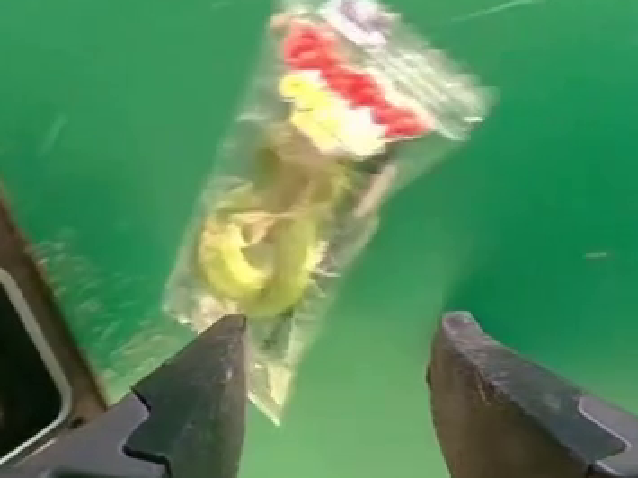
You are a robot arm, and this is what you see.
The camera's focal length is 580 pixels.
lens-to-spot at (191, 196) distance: 11.7 centimeters
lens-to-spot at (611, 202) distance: 8.9 centimeters
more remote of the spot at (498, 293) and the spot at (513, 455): the spot at (498, 293)
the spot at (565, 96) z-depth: 8.8 centimeters
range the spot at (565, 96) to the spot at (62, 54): 9.7 centimeters
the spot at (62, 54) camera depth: 12.0 centimeters
